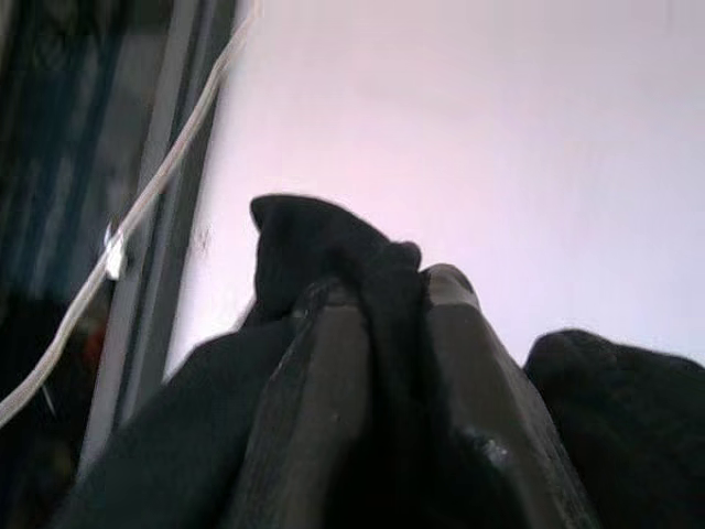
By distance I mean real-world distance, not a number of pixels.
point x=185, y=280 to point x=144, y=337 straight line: 10.1 cm
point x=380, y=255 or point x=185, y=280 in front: point x=380, y=255
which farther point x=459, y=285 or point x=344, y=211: point x=344, y=211
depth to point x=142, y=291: 66.0 cm
